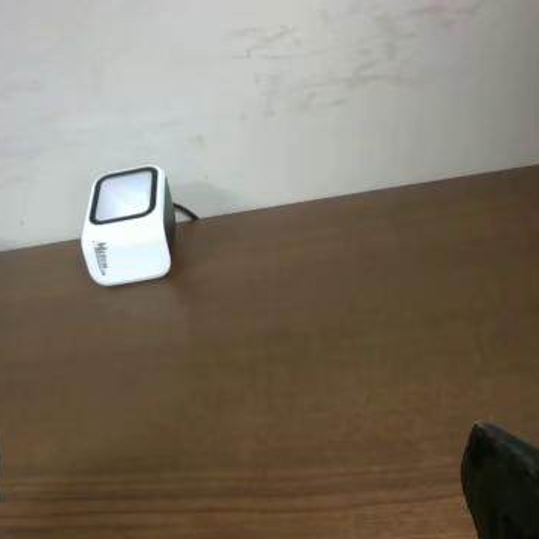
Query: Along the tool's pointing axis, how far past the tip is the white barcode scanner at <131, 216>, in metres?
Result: Approx. 0.410 metres.
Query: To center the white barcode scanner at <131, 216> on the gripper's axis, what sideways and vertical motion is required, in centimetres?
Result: 10.4 centimetres to the left, 9.0 centimetres down.
